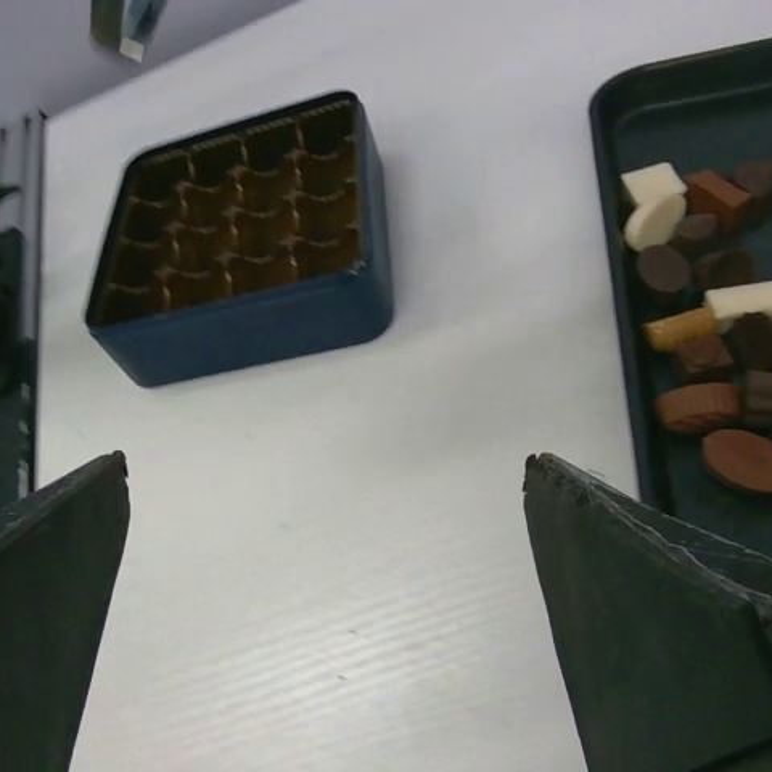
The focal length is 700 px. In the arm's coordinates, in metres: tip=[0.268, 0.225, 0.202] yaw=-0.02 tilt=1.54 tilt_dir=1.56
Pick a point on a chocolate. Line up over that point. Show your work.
Chocolate: pixel (748, 462)
Where the gripper would land: (468, 686)
Error right in the image ≈ 0.132 m
Error up in the image ≈ 0.076 m
Image right, in the arm's axes = (cos(yaw), sin(yaw)) = (cos(-0.02), sin(-0.02)) = (1.000, -0.020)
Image up, in the arm's axes = (-sin(yaw), cos(yaw)) = (0.020, 1.000)
Move = error right × image right + error up × image up = 0.132 × (1.000, -0.020) + 0.076 × (0.020, 1.000) = (0.134, 0.073) m
Target = tip + move = (0.268, 0.225) + (0.134, 0.073) = (0.402, 0.298) m
Length of the move = √(0.134² + 0.073²) = 0.153 m
Lined up before the move (within 0.02 m)? 0.153 ≥ 0.02, so no
